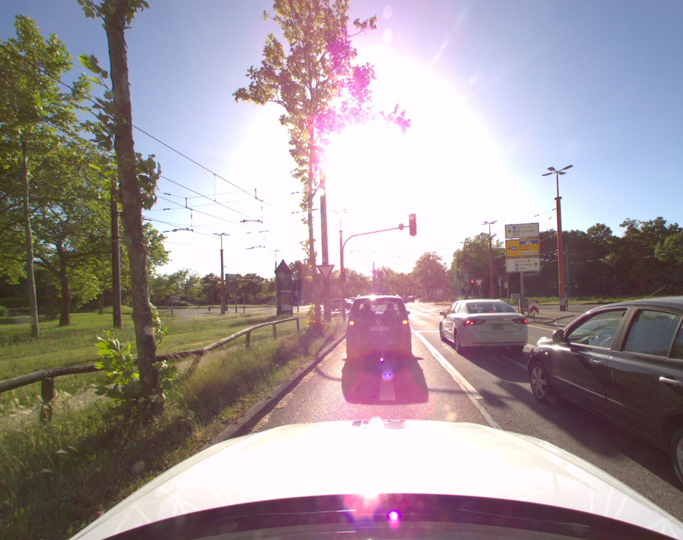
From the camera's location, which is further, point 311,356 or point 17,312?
point 17,312

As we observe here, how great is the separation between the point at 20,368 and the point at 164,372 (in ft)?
22.7

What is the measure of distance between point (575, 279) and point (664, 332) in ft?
230

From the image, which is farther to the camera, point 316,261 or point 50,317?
point 50,317

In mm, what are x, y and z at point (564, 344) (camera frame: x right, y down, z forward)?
(2882, 939, 3857)

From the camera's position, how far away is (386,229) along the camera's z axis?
17640 millimetres

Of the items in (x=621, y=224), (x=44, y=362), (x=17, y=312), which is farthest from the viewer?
(x=621, y=224)

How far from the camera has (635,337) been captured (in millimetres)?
2877

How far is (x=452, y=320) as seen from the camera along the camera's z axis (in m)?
9.25

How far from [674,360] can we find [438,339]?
30.0 feet

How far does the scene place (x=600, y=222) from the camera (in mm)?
63311

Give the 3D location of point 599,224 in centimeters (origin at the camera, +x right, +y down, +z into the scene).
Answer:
(5258, -915, 6180)

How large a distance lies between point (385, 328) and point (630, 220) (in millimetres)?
75557

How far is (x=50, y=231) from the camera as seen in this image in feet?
98.1

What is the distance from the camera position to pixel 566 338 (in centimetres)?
387

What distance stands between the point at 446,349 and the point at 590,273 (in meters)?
63.1

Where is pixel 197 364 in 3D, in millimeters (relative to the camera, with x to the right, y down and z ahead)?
(-2463, 1629, 5806)

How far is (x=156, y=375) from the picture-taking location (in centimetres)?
388

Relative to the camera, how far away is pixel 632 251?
5594 cm

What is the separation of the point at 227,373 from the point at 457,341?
19.7ft

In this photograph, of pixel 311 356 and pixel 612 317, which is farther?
pixel 311 356

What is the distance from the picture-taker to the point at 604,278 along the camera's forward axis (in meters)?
59.1

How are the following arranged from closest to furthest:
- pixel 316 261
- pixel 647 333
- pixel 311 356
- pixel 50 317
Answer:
pixel 647 333
pixel 311 356
pixel 316 261
pixel 50 317
